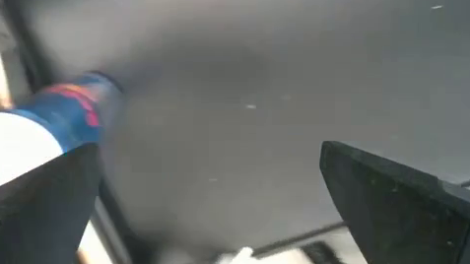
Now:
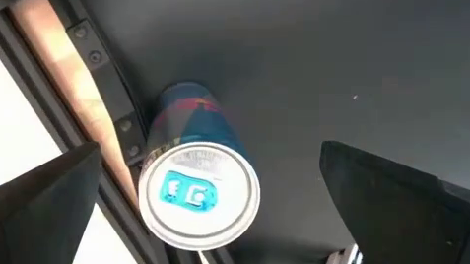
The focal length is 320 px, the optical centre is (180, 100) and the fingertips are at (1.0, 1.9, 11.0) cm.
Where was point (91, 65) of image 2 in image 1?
out of view
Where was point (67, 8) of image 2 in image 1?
out of view
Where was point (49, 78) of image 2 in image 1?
out of view
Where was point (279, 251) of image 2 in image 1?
[175, 243]
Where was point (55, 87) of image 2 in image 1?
out of view
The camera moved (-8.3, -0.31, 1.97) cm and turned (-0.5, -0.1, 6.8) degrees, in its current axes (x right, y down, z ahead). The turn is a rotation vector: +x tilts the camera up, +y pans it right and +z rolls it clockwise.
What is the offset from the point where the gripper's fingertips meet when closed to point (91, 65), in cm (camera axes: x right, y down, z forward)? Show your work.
Same point in image 1: out of view, so can't triangulate
Depth by eye ≈ 22.9 cm
Right of the camera = (x − centre x) × depth ÷ focal length = (91 − 180) × 22.9 ÷ 320 = -6.4 cm
Down from the camera = (y − centre y) × depth ÷ focal length = (65 − 100) × 22.9 ÷ 320 = -2.5 cm
From the fingertips = (right, down, depth) − fingertips = (-6.4, -2.5, 22.9) − (1.0, 1.9, 11.0) = (-7.4, -4.4, 11.9) cm
Would closing now pinch that exact spot? no
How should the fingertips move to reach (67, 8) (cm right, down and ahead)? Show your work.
Same point in image 1: out of view, so can't triangulate
Depth by eye ≈ 22.7 cm
Right of the camera = (x − centre x) × depth ÷ focal length = (67 − 180) × 22.7 ÷ 320 = -8.0 cm
Down from the camera = (y − centre y) × depth ÷ focal length = (8 − 100) × 22.7 ÷ 320 = -6.5 cm
From the fingertips = (right, down, depth) − fingertips = (-8.0, -6.5, 22.7) − (1.0, 1.9, 11.0) = (-9.0, -8.4, 11.7) cm
Would closing now pinch that exact spot? no
